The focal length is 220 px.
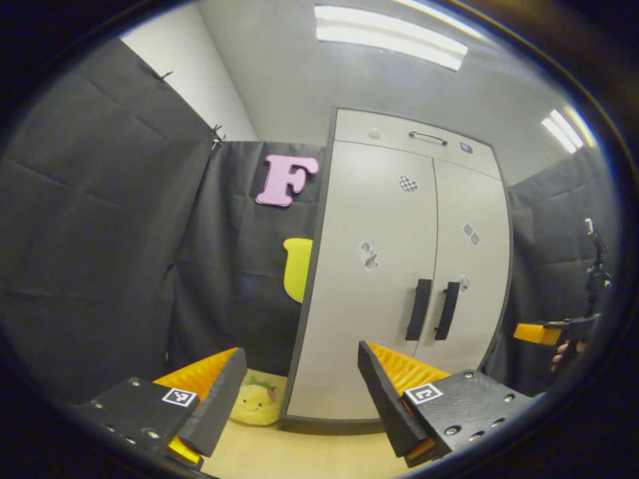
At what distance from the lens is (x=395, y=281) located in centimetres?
43.3

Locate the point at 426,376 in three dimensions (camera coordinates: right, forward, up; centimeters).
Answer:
(6.7, 8.8, -9.1)

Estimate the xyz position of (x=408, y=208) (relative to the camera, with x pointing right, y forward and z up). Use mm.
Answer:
(211, 467, 82)

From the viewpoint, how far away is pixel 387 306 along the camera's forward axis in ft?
1.382

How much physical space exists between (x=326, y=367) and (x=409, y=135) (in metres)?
0.723

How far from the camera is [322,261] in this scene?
1.474ft

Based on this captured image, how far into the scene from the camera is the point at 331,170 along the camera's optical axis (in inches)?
19.48

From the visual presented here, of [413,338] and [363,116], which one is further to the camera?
[363,116]

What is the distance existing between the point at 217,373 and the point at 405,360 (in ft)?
0.394

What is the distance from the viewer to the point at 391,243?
1.484 ft

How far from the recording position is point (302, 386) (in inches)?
15.30

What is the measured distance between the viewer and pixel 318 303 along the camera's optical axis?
43.2 cm

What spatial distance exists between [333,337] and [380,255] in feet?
0.737

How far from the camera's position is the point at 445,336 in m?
0.381

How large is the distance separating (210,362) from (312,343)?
0.354m

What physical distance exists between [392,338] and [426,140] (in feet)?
1.995

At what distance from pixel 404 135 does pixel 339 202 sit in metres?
0.325

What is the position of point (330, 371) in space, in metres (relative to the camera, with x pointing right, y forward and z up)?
(0.033, 0.397, -0.339)

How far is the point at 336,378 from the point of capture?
39.2cm
